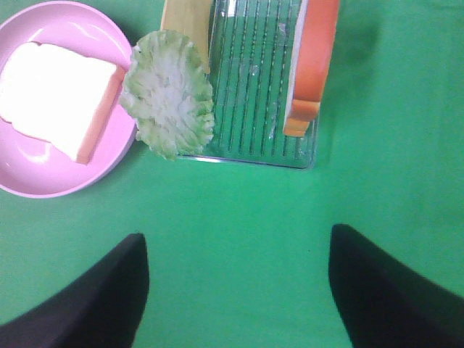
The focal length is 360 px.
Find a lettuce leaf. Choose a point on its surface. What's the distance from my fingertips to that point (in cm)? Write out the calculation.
Where the fingertips would meet: at (232, 254), depth: about 12.0 cm
Lettuce leaf: at (168, 93), depth: about 30.3 cm
Ahead = object depth - fingertip depth = 30.3 - 12.0 = 18.3 cm
Right of the fingertips: about -5.3 cm
Down from the fingertips: about -8.7 cm
Total distance = sqrt(ahead^2 + right^2 + down^2) = sqrt(18.3^2 + (-5.3)^2 + (-8.7)^2) = 20.9 cm
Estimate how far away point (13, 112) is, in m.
0.390
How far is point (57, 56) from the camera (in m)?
0.390
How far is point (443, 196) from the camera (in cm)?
31.7
